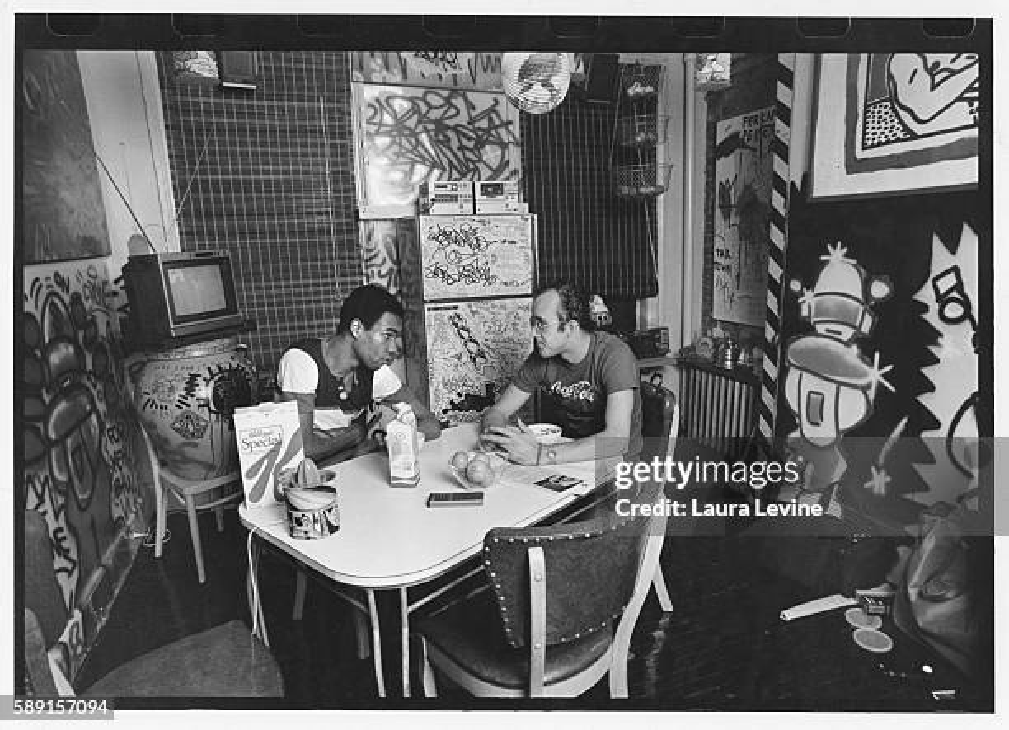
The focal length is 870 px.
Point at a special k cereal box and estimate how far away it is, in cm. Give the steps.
Position in the image: (267, 449)
Endpoints: (258, 506), (274, 404)
Size in the image = sqrt((274 - 258)^2 + (506 - 404)^2) = 103 px
True size: about 27.5 cm
Distance from the camera = focal length * true size / size in the image = 870 * 27.5 / 103 = 232.3 cm
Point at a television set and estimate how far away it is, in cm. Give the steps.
Position in the image: (180, 297)
Endpoints: (129, 300), (234, 290)
Size in the image = sqrt((234 - 129)^2 + (300 - 290)^2) = 105 px
True size: about 38.5 cm
Distance from the camera = focal length * true size / size in the image = 870 * 38.5 / 105 = 319.0 cm
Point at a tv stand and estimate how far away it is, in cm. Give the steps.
Position in the image: (187, 338)
Endpoints: (126, 346), (254, 327)
Size in the image = sqrt((254 - 126)^2 + (346 - 327)^2) = 129 px
True size: about 45.2 cm
Distance from the camera = focal length * true size / size in the image = 870 * 45.2 / 129 = 304.8 cm
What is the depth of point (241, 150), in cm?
343.7
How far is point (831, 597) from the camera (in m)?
2.22
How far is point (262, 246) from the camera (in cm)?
332.7
